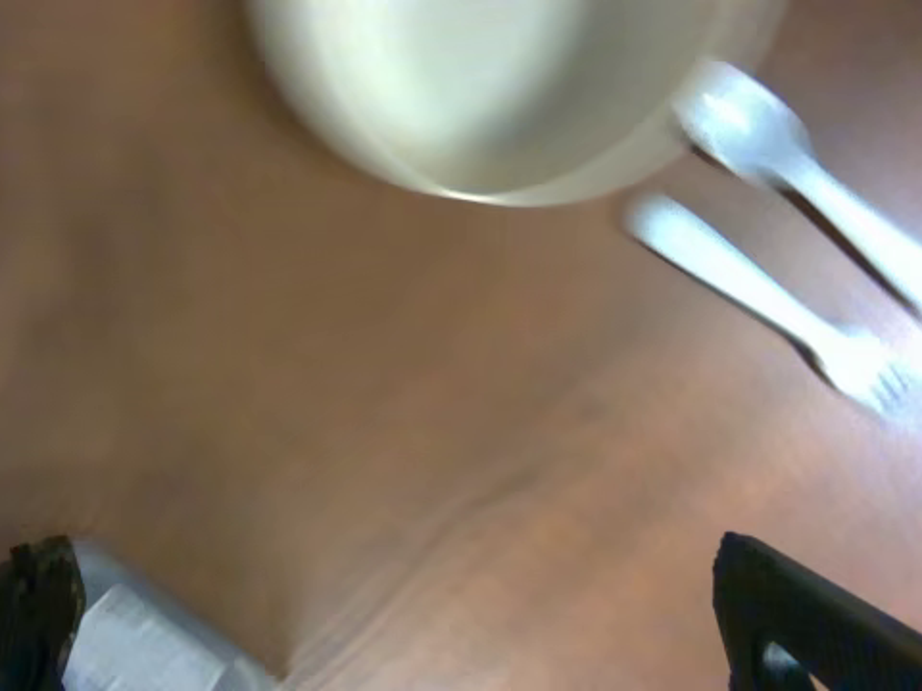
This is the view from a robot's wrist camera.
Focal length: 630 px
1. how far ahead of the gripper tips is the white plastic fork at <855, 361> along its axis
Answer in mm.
184 mm
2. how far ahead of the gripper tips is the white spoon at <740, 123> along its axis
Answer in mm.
209 mm
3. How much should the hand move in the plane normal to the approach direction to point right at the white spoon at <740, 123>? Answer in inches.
6.0 in to the right; 1.8 in up
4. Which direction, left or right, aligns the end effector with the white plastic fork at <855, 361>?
Right
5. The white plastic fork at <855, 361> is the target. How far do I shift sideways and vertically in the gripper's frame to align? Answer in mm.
216 mm to the right; 54 mm down
